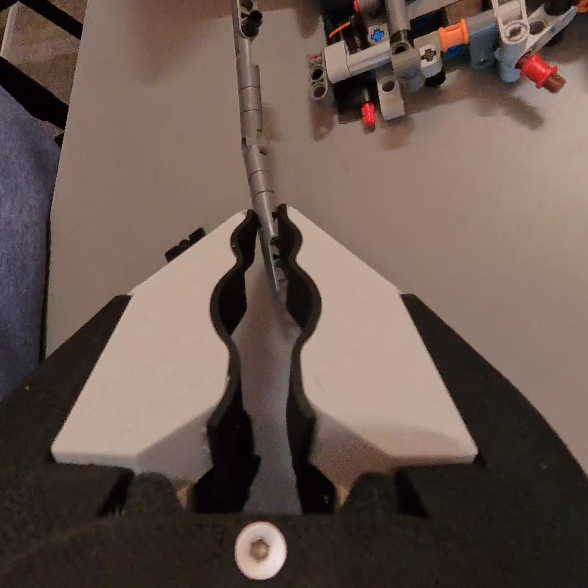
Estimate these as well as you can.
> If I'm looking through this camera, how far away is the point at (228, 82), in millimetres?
199
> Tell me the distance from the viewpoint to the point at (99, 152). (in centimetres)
23.3
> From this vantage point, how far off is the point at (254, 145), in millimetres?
149
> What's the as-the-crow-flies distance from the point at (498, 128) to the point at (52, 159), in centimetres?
25.5
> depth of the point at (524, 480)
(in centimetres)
6.6
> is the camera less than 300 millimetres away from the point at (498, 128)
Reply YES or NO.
YES
